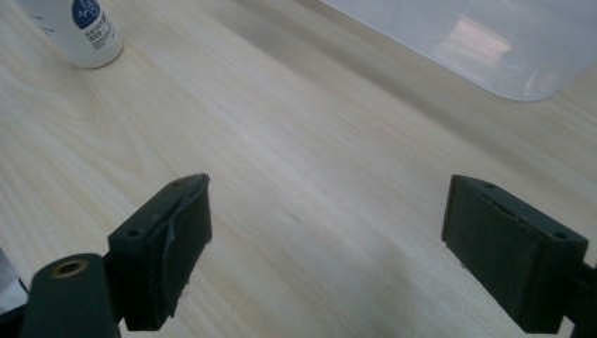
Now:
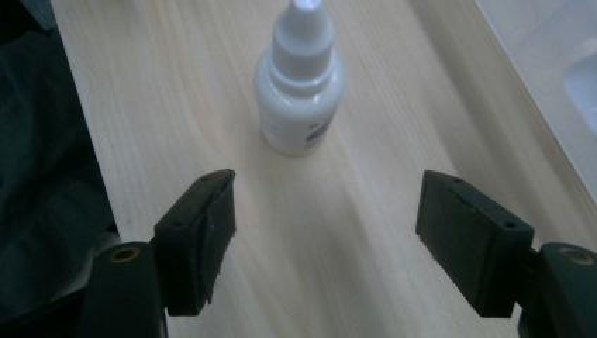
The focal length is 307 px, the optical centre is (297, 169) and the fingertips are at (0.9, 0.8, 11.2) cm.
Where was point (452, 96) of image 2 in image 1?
out of view
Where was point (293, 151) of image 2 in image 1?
[91, 59]
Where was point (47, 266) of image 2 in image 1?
out of view
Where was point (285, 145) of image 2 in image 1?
[78, 53]
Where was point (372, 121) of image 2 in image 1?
[159, 29]
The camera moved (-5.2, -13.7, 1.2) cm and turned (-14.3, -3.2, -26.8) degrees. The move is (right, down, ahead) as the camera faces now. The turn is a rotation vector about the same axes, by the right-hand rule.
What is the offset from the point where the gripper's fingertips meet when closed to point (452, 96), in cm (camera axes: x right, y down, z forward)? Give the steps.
Same point in image 1: out of view, so can't triangulate
Depth by eye ~ 15.8 cm
Right of the camera = (x - centre x) * depth / focal length = (452 - 297) * 15.8 / 307 = 8.0 cm
Down from the camera = (y - centre y) * depth / focal length = (96 - 169) * 15.8 / 307 = -3.8 cm
From the fingertips = (right, down, depth) - fingertips = (8.0, -3.8, 15.8) - (0.9, 0.8, 11.2) = (7.1, -4.6, 4.6) cm
Between the fingers? no
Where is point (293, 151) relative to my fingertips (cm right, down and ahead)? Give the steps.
Same point in image 1: (91, 59)
Lens distortion: small
With the camera's turn undone = (91, 59) rotated by (14.3, 3.2, 26.8) degrees = (181, -125)
Disparity in y = -125 - 151 = -276 px
Pixels from centre = -125 - 169 = -294 px
Depth = (focal length * move down - pixels from centre * move ahead) / disparity = (307 * (-13.7) - (-294) * 1.2) / (-276) = (-4205.9 - (-352.8)) / (-276) = -3853.1 / (-276) = 14.0 cm
Right of the camera = (x - centre x) * depth / focal length = (293 - 297) * 14.0 / 307 = -0.2 cm
Down from the camera = (y - centre y) * depth / focal length = (151 - 169) * 14.0 / 307 = -0.8 cm
From the fingertips = (right, down, depth) - fingertips = (-0.2, -0.8, 14.0) - (0.9, 0.8, 11.2) = (-1.1, -1.6, 2.8) cm
Between the fingers? no
